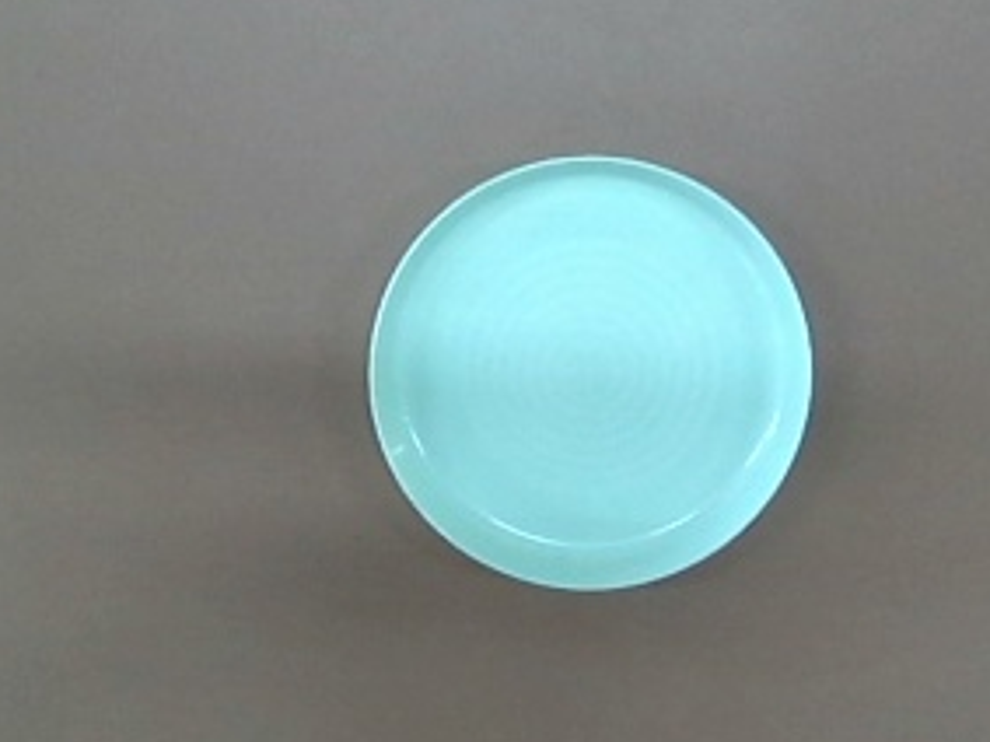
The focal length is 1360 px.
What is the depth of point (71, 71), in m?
0.56
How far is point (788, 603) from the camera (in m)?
0.60
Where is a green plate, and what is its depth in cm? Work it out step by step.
Location: (585, 372)
Endpoints: (436, 527), (745, 218)
Apparent size = √((745 - 436)² + (527 - 218)²) = 437 px
Real size ≈ 18.5 cm
Depth = focal length · real size / apparent size = 1360 · 18.5 / 437 = 57.6 cm
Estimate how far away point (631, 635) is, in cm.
60.2
